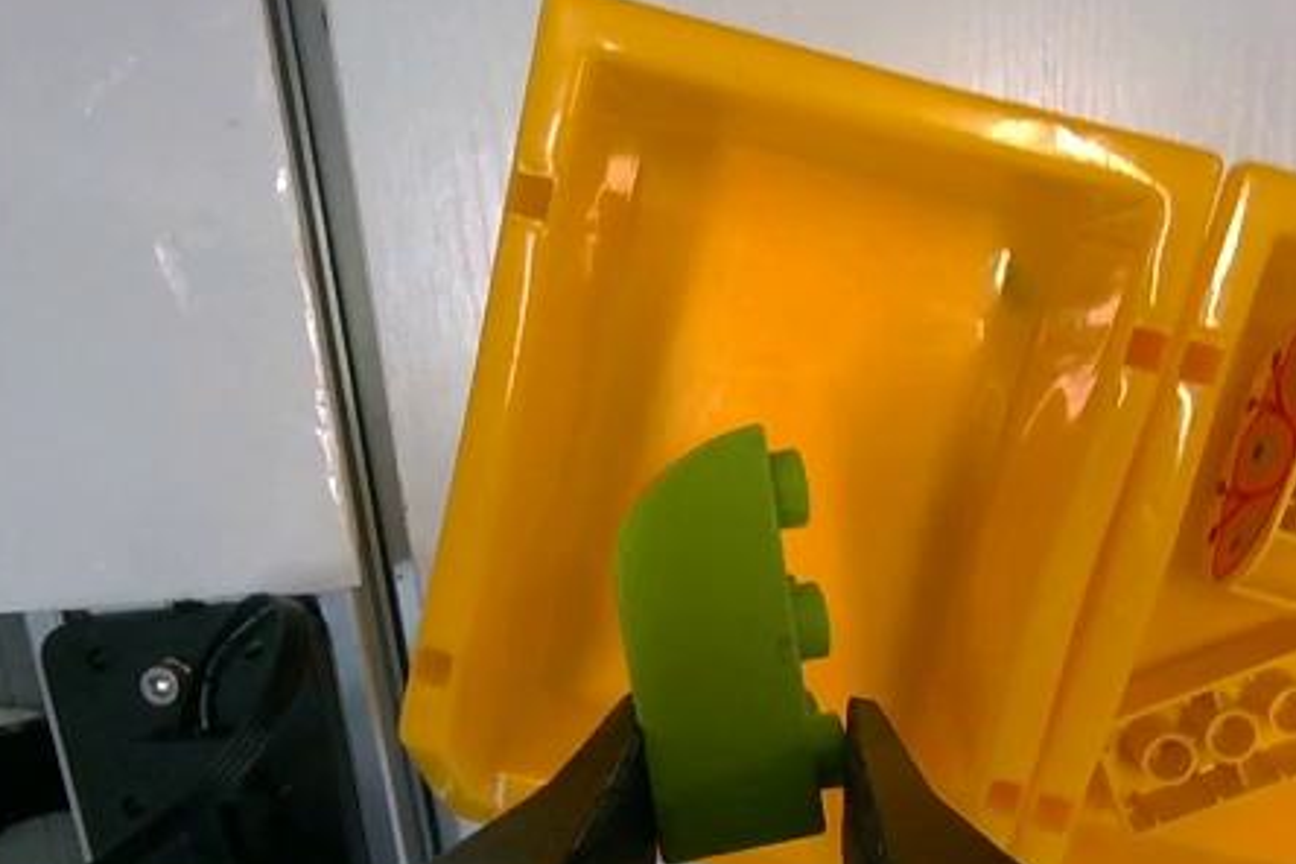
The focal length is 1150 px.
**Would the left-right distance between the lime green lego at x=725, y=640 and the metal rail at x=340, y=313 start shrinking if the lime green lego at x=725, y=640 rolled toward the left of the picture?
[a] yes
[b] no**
[a]

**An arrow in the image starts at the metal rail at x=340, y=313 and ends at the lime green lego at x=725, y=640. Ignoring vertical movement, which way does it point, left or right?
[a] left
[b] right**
[b]

